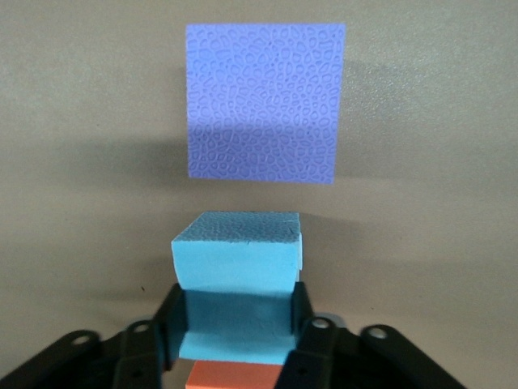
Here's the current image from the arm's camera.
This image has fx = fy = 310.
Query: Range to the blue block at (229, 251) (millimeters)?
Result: around 144 millimeters
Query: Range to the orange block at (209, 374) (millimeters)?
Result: around 164 millimeters
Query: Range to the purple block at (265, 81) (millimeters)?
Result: around 115 millimeters
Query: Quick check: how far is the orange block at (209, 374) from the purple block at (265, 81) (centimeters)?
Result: around 14.8 centimeters
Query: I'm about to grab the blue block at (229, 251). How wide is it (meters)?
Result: around 0.059 meters
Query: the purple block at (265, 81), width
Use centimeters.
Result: around 5.7 centimeters
